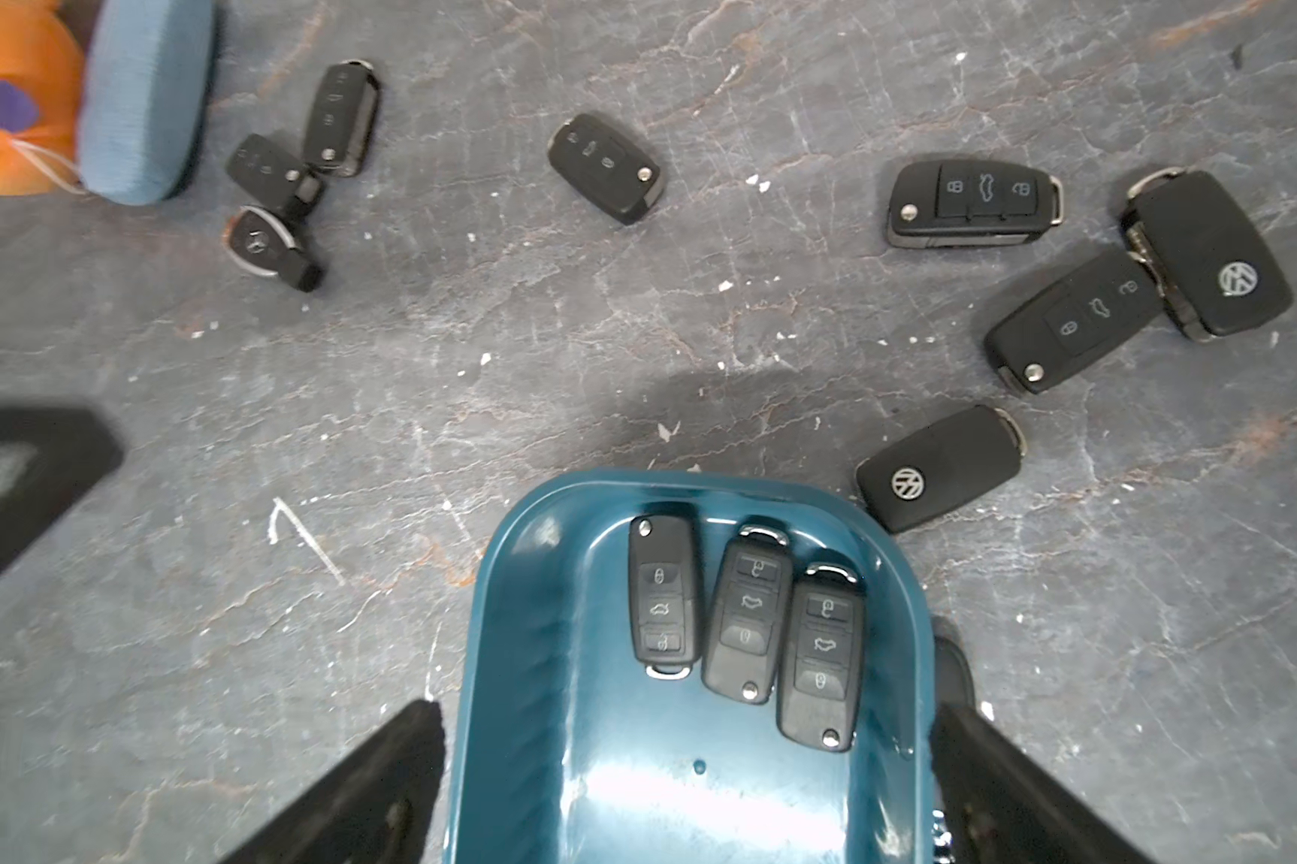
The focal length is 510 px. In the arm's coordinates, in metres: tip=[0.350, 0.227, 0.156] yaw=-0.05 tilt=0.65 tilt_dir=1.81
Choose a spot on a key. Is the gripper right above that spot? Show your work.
Key: at (1189, 230)
Going straight down, the gripper lands at: (759, 610)
Error right in the picture ~ 0.173 m
Error up in the picture ~ 0.143 m
Picture right, in the arm's axes = (cos(yaw), sin(yaw)) = (cos(-0.05), sin(-0.05)) = (0.999, -0.050)
Picture up, in the arm's axes = (-sin(yaw), cos(yaw)) = (0.050, 0.999)
Move = error right * picture right + error up * picture up = 0.173 * (0.999, -0.050) + 0.143 * (0.050, 0.999) = (0.180, 0.134) m
New position = tip + move = (0.350, 0.227) + (0.180, 0.134) = (0.530, 0.361) m
Distance to move = sqrt(0.180**2 + 0.134**2) = 0.224 m
Lined up (within 0.02 m)? 0.224 >= 0.02, so no
